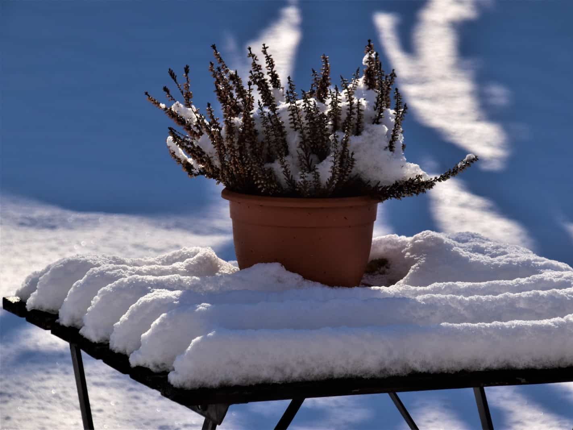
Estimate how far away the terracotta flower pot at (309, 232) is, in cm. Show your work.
Endpoints: (221, 196), (378, 205)
Real span ~ 19.1 cm
Apparent span = sqrt((378 - 221)**2 + (205 - 196)**2) = 157 px
Focal length ~ 4640 px
Distance = focal length * real span / apparent span = 4640 * 19.1 / 157 = 564.5 cm
